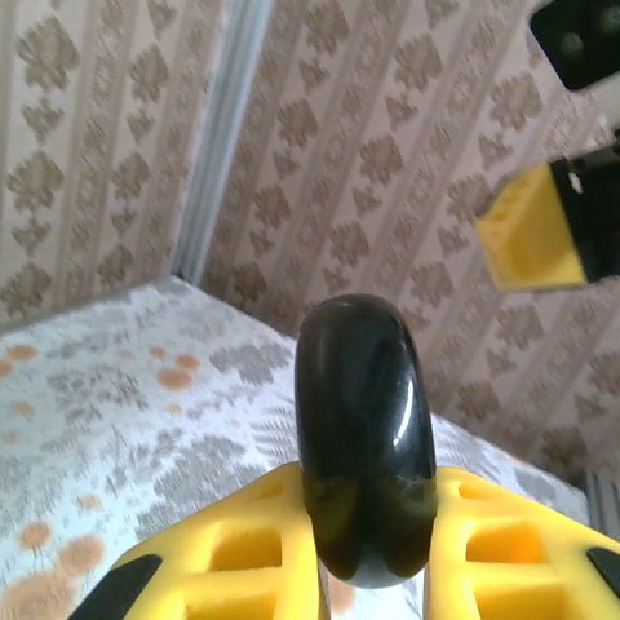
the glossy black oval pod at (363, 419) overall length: 4.4 centimeters.
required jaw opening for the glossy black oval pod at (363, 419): 1.9 centimeters.
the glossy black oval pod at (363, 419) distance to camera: 6.7 centimeters.
